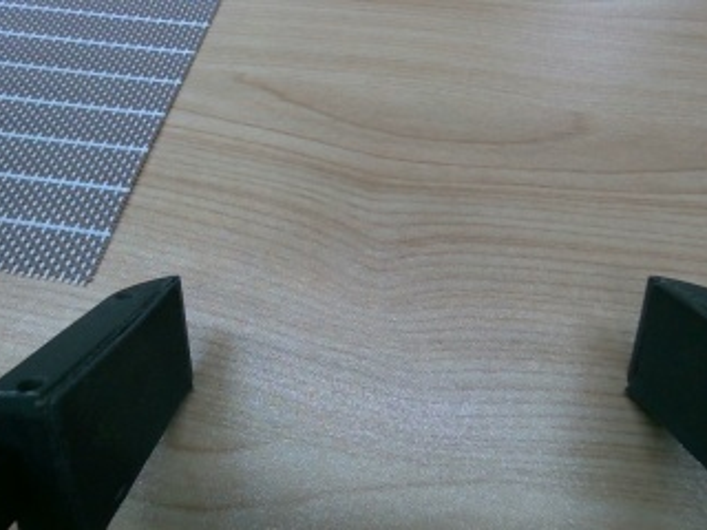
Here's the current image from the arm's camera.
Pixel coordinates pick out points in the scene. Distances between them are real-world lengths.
Please compute the straight-line distance between point x=151, y=197 and point x=325, y=383. No need to be exact.
Answer: Around 64 mm.
What is the distance between the camera and point x=230, y=323? No need to be exact.
Answer: Approximately 104 mm.
Give me the range from the camera to point x=275, y=502. No need to be exact.
Answer: Point x=275, y=502 sits about 89 mm away.
What distance is point x=230, y=91 from the camera at? No need to be exact.
Answer: Depth: 135 mm.
